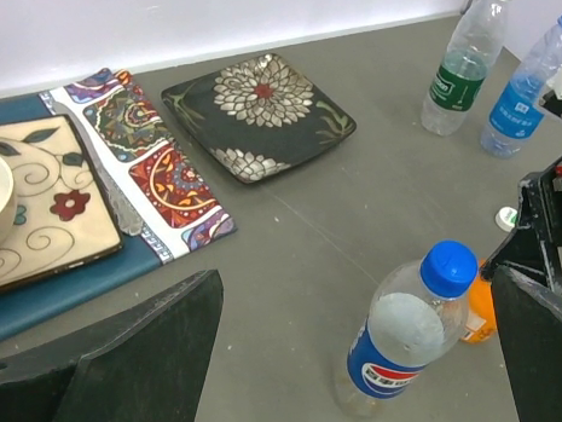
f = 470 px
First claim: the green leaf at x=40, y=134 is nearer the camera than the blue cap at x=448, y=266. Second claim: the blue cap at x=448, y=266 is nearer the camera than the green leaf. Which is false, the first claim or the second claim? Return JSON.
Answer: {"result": "the first claim"}
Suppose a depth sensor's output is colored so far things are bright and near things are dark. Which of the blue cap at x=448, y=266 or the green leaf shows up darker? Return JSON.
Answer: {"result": "the blue cap"}
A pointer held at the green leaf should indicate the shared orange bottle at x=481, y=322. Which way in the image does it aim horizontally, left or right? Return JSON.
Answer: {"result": "right"}
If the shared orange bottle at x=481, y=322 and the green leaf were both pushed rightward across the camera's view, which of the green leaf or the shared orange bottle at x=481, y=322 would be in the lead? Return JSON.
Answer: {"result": "the shared orange bottle"}
